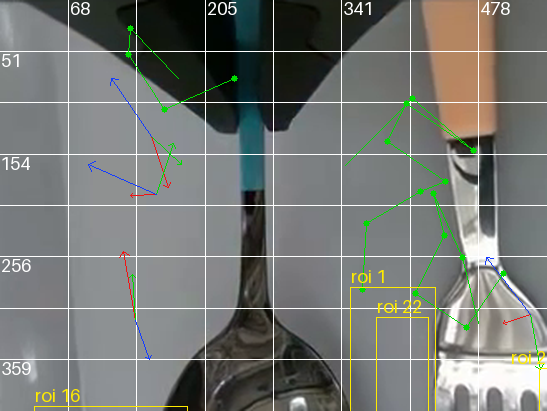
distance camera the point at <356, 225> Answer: 122 mm
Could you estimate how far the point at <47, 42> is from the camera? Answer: 175 mm
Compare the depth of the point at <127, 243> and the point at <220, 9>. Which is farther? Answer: the point at <127, 243>
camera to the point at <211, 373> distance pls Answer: 98 mm
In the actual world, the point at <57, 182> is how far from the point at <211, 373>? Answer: 100 mm
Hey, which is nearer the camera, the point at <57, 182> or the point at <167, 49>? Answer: the point at <167, 49>
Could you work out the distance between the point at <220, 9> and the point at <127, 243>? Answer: 90 mm
